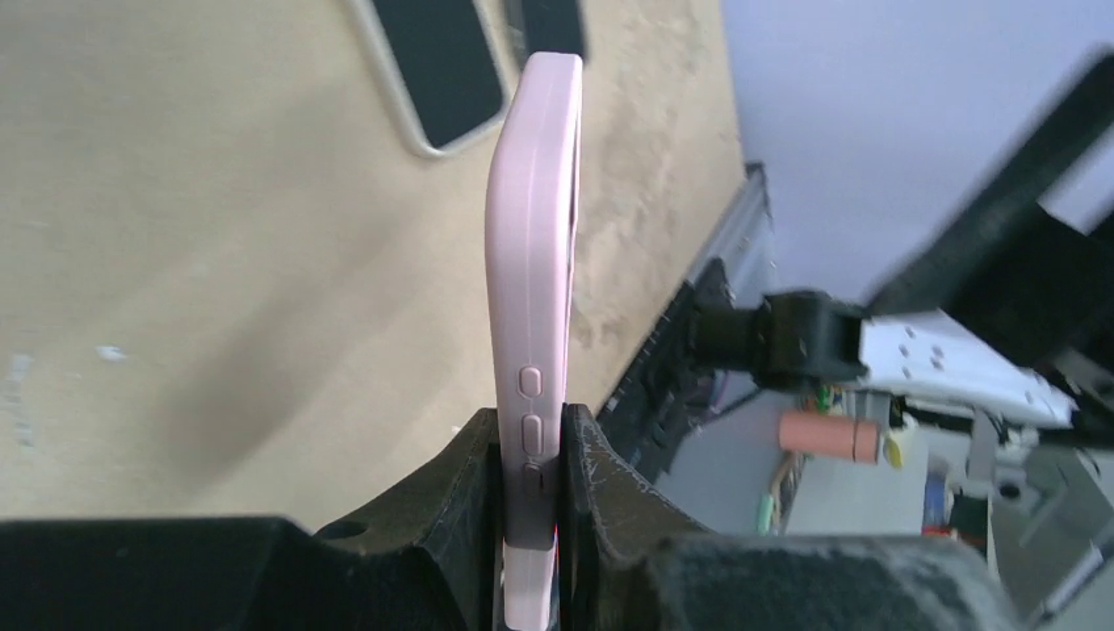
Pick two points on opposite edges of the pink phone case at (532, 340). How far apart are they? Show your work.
Real span ~ 1.3 cm
Opposite edges: (491, 338), (568, 343)
Span in the image = sqrt((568 - 491)**2 + (343 - 338)**2) = 77 px
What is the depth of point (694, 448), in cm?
58.7
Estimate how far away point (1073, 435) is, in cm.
47.6
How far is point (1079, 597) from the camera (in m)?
0.588
